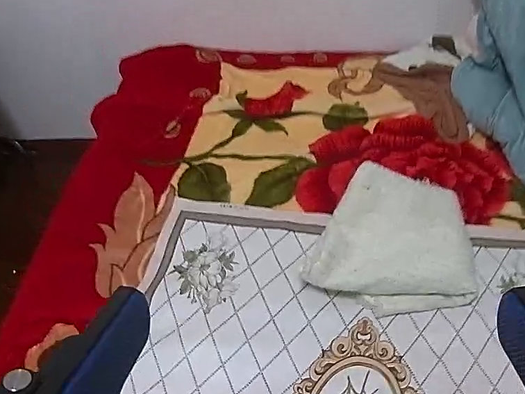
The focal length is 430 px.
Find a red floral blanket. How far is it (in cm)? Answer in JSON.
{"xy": [248, 125], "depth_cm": 105.5}
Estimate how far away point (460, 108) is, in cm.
102.1
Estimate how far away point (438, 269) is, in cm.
67.4
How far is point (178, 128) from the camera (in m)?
1.045
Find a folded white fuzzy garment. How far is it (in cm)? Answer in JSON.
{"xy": [396, 243], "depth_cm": 70.3}
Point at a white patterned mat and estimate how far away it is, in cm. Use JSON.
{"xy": [248, 389], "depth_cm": 59.0}
